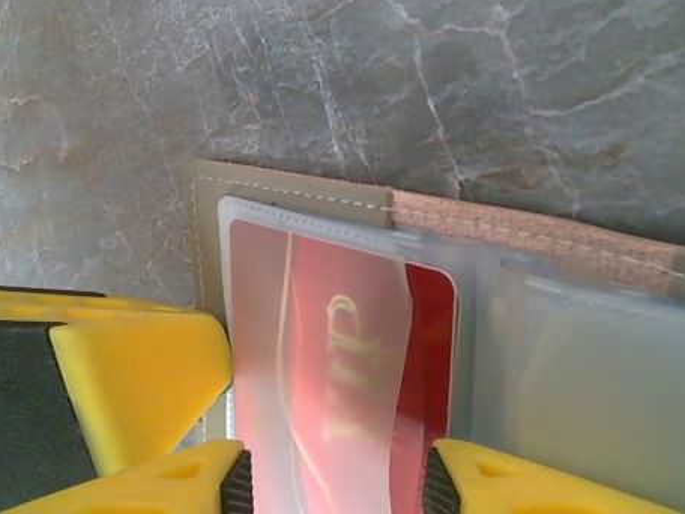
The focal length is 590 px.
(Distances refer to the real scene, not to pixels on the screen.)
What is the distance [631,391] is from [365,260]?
0.143 ft

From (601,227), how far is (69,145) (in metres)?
0.159

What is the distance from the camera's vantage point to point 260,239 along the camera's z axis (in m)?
0.117

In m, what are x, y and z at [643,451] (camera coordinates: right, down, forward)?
(0.039, 0.025, 0.076)

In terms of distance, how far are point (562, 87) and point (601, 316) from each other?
0.030 meters

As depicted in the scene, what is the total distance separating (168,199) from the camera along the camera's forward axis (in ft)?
0.486

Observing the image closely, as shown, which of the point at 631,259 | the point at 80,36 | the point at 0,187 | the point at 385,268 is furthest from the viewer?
the point at 0,187

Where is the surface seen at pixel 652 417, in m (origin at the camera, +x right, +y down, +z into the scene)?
(0.039, 0.020, 0.074)

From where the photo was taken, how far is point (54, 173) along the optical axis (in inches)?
7.57

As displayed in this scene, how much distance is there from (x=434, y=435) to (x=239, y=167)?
68 millimetres

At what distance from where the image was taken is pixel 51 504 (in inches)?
2.71

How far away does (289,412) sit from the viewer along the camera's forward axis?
0.119 metres

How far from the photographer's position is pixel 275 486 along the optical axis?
0.417ft

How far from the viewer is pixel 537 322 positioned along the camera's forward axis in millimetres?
80

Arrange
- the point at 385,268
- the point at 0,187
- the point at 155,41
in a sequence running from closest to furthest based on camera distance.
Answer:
the point at 385,268, the point at 155,41, the point at 0,187

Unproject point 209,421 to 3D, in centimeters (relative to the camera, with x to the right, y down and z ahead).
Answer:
(-3.3, 4.1, 14.6)

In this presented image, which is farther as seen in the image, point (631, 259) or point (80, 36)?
point (80, 36)

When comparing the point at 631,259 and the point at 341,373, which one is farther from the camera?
the point at 341,373

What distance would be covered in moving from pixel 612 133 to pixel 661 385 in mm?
32

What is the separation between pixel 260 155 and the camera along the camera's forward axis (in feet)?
0.394

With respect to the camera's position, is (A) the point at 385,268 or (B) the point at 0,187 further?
(B) the point at 0,187

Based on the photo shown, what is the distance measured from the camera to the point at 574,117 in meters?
0.076

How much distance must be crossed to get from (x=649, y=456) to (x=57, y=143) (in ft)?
0.594
